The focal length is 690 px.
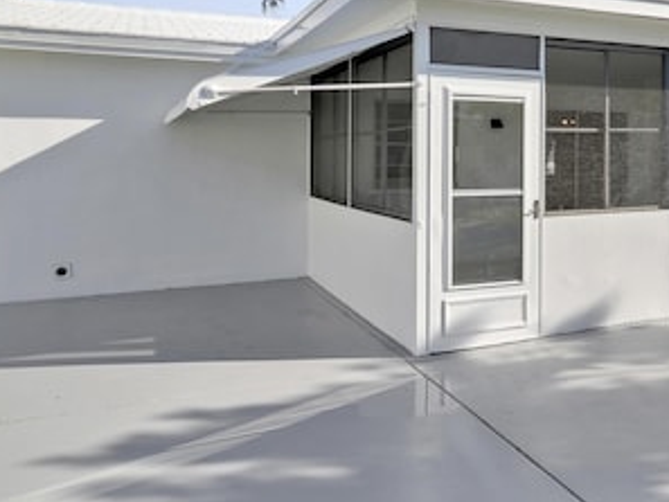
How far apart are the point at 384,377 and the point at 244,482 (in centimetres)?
178

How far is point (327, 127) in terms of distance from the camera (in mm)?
8629

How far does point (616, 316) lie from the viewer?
640cm

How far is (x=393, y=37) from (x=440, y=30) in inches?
18.2

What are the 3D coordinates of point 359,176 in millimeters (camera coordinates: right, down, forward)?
(298, -813, 7449)

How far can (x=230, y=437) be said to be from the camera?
4525mm

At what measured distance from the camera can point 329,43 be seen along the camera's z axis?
7.78 meters

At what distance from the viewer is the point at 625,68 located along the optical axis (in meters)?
6.02

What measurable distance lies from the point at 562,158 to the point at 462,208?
3.67 feet

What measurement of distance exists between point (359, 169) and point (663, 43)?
339 centimetres

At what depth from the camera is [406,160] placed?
19.8ft

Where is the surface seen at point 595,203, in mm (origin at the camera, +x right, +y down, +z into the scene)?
(2466, -438, 6154)

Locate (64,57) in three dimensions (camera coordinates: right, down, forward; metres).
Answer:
(-3.07, -2.31, 8.68)

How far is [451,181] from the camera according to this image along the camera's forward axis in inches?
223

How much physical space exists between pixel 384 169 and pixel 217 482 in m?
3.53

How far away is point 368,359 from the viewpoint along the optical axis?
19.5 ft

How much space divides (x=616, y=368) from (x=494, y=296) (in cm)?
121

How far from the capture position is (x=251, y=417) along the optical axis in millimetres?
4836
